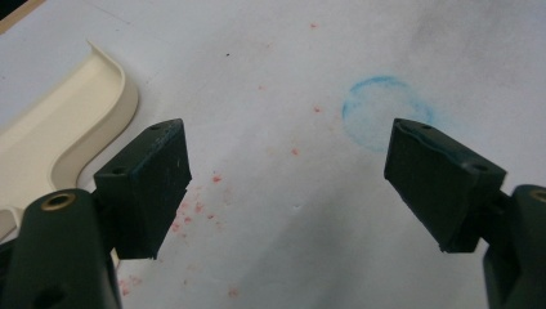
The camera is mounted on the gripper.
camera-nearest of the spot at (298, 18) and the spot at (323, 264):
the spot at (323, 264)
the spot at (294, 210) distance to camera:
13.8 centimetres
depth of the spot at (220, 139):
16.9 centimetres
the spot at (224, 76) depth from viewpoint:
19.3 centimetres
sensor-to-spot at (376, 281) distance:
11.6 centimetres
